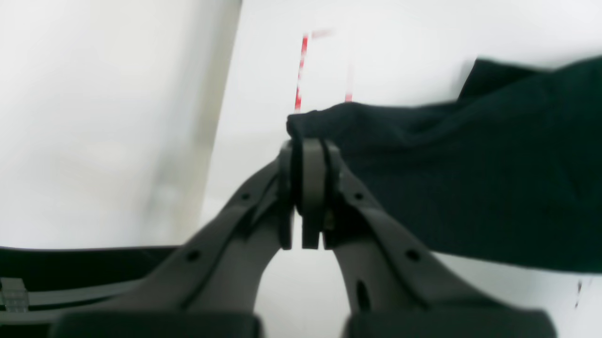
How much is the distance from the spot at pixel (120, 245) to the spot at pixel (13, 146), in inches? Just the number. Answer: 9.2
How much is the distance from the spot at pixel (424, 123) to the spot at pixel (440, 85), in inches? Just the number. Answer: 2.6
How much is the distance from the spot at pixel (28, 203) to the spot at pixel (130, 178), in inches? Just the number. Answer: 5.8
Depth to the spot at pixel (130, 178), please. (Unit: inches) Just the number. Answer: 19.5
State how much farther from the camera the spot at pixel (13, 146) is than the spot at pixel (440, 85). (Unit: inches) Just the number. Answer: 2.2
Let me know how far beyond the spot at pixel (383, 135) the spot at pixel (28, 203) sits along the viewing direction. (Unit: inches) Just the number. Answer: 3.9
